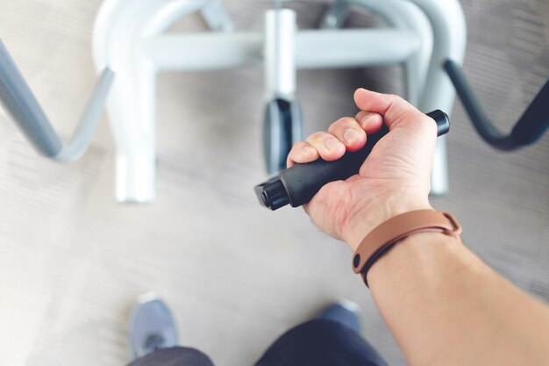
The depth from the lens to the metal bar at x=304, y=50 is 1.22 meters.
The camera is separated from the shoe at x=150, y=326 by 1.32 meters.
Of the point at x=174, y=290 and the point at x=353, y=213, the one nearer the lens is the point at x=353, y=213.
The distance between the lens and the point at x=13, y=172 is 1.38 meters.
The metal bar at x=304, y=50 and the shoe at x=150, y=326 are 0.66 meters apart.
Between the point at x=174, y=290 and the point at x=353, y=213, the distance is 0.63 meters.
